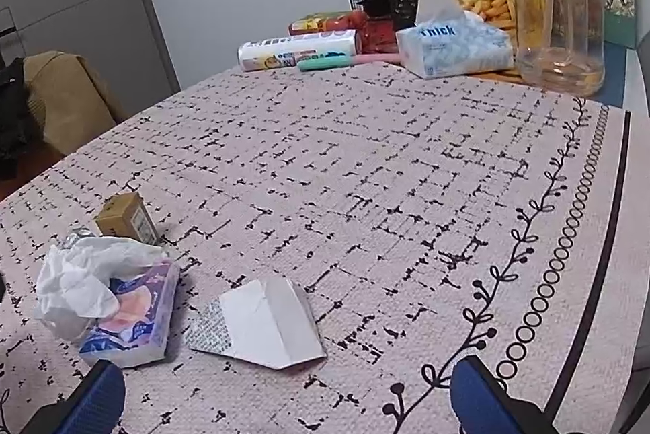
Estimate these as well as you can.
[request] How about the folded white paper located at (x=264, y=325), does it exceed 3 centimetres across? Write 1 for yes and 0 for no.
[reply] 1
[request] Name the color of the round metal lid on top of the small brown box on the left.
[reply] The small brown box has no round metal lid.
[request] Range to the pack located at (x=136, y=319)? Measure in cm. Just the number.
[reply] 22.1
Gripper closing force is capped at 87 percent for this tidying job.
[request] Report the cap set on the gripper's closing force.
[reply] 87 percent
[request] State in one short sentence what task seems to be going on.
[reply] A two-fingered gripper seems to be about to pick up or tidy small items on a covered table.
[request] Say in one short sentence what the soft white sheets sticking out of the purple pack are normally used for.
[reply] They are normally used for wiping hands, faces or small spills.
